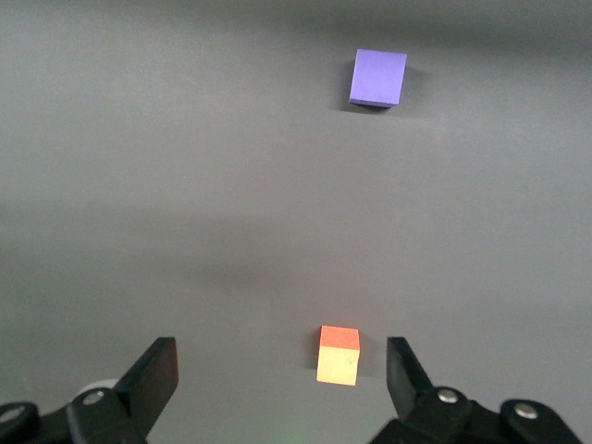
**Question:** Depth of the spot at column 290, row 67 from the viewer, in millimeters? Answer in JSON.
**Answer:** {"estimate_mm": 507}

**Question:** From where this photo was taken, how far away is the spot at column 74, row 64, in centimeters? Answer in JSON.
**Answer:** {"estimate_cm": 53.9}

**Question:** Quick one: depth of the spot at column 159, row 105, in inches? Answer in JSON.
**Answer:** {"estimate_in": 21.2}

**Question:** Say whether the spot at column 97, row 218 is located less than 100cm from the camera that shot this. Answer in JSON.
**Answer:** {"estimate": true}

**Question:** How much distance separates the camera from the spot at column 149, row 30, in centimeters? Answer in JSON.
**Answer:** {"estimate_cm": 51.6}

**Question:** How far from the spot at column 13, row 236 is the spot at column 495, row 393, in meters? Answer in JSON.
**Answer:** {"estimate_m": 0.865}

